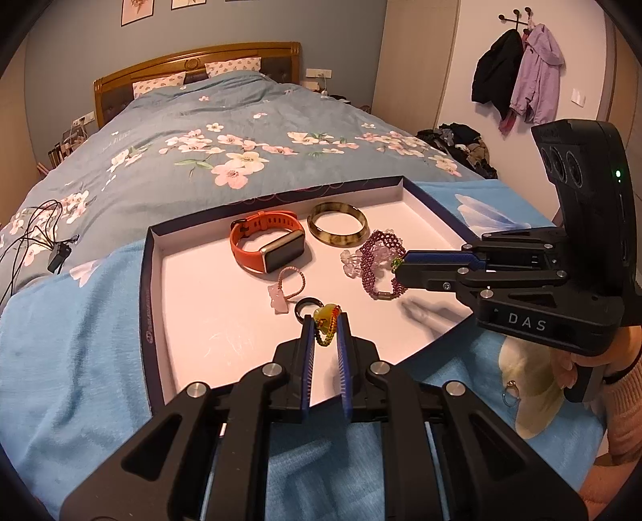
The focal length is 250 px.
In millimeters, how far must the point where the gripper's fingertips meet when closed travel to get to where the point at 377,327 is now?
61

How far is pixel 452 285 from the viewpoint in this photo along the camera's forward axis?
13.2 centimetres

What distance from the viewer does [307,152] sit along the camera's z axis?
58.7cm

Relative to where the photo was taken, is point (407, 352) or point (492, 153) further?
point (492, 153)

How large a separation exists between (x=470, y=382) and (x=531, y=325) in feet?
0.31

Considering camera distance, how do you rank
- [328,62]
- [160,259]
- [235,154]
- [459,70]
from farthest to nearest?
[328,62] > [459,70] > [235,154] > [160,259]

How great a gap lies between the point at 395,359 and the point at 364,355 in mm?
81

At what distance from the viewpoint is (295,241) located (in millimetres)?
200

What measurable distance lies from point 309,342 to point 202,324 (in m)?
0.10

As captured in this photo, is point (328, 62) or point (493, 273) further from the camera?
point (328, 62)

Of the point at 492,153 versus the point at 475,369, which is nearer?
the point at 475,369

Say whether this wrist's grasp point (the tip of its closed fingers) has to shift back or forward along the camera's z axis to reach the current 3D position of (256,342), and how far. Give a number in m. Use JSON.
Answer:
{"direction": "forward", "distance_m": 0.026}

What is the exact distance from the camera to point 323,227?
0.815 ft

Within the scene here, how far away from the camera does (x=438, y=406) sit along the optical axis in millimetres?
62

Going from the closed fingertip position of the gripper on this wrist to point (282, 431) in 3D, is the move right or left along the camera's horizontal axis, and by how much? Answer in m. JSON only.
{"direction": "left", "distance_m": 0.024}

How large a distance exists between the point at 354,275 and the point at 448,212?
13.6 centimetres

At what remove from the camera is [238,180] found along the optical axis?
412 millimetres

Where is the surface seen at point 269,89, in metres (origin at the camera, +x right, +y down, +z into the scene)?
(-0.366, -1.129, 1.340)

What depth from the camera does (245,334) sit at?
0.16 metres

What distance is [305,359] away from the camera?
0.289 ft

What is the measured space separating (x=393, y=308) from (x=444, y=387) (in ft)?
0.40

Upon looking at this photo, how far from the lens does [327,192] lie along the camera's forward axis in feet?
0.84

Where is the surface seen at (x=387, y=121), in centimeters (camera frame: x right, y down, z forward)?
(63.7, -136.5, 214.4)

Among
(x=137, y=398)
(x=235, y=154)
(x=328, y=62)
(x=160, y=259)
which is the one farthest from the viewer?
(x=328, y=62)

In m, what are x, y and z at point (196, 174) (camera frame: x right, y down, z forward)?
(-0.236, -0.154, 0.395)

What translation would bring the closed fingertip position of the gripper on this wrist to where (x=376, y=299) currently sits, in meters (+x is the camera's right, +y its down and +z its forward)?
(0.042, -0.002, 0.061)

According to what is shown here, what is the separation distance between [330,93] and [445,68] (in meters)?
1.14
